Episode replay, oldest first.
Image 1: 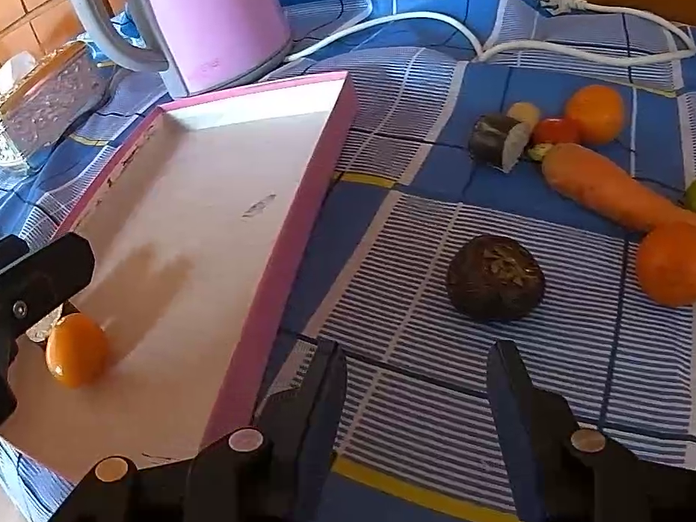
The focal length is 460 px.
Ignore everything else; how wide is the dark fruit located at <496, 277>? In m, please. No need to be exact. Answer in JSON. {"estimate_m": 0.04}
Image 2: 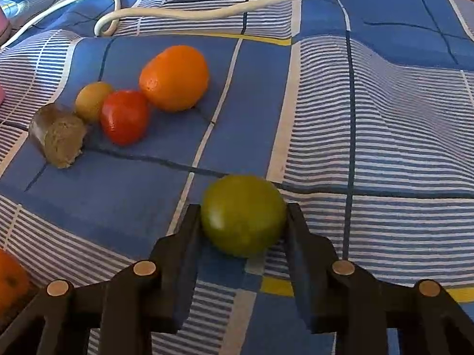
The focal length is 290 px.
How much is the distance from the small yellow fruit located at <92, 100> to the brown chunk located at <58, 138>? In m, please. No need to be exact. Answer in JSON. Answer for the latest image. {"estimate_m": 0.03}
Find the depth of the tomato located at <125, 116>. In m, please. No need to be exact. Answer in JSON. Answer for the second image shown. {"estimate_m": 0.15}
